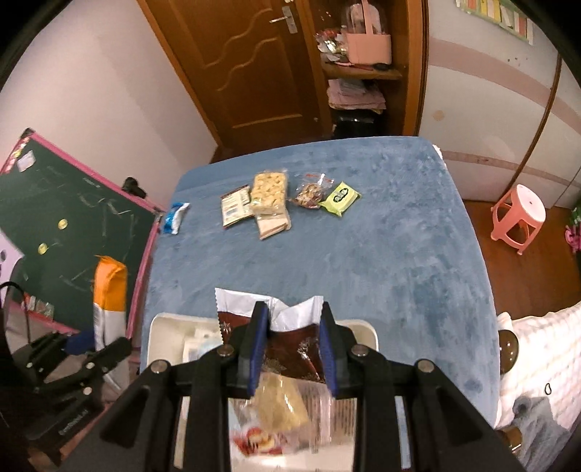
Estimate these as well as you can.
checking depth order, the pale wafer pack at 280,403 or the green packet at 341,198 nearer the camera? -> the pale wafer pack
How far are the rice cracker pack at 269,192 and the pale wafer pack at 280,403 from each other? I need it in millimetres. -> 328 millimetres
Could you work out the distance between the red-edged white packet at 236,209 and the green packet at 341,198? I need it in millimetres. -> 205 millimetres
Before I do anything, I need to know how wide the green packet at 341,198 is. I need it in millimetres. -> 43 millimetres
